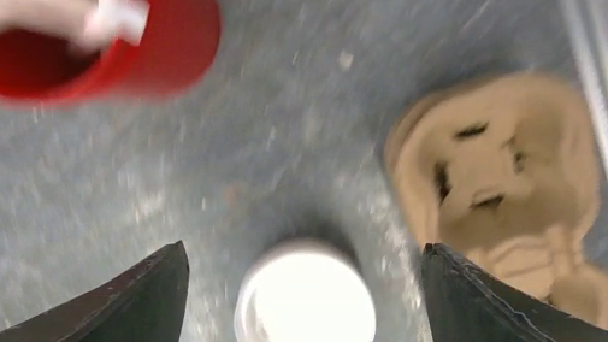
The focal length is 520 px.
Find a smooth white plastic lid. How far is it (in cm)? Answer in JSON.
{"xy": [306, 311], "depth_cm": 34.6}
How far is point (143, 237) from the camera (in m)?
0.391
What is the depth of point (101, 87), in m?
0.235
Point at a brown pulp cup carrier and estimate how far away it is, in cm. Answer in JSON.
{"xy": [490, 145], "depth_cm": 32.3}
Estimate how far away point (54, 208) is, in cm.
39.0
